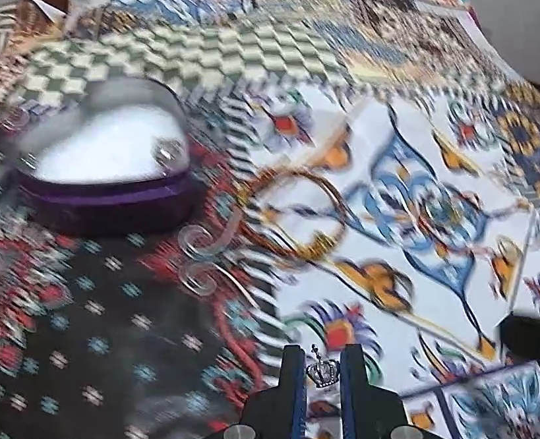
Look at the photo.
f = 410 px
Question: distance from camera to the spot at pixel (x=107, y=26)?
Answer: Approx. 43.3 cm.

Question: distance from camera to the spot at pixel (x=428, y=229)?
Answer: Approx. 22.2 cm.

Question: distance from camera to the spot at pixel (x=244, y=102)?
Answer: Approx. 25.5 cm.

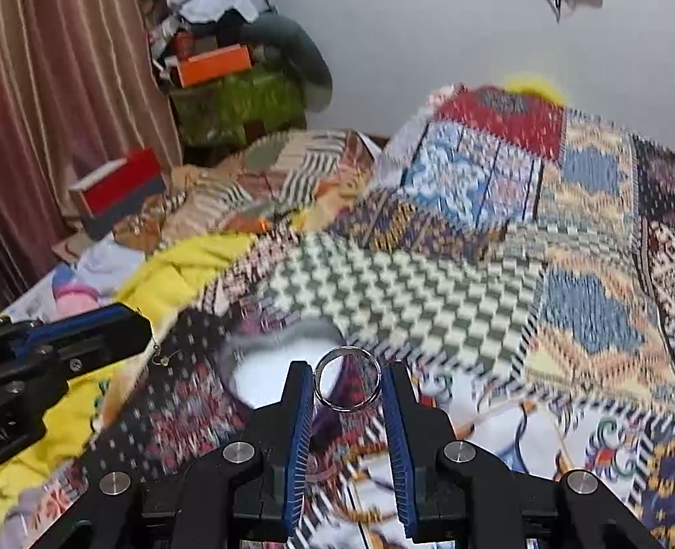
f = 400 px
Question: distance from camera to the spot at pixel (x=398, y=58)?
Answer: Approx. 142.9 cm.

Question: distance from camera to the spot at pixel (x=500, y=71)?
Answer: Approx. 125.0 cm.

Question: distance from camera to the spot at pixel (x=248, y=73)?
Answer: Approx. 142.4 cm.

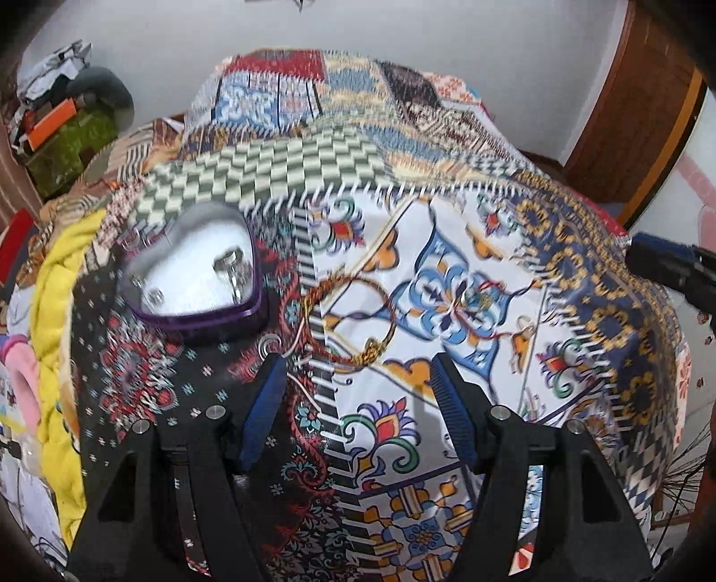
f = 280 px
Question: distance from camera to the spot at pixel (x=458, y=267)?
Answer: Approx. 20.2 cm.

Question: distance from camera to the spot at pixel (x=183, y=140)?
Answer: Approx. 38.7 cm.

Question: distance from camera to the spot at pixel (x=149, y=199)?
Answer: Approx. 19.0 cm.

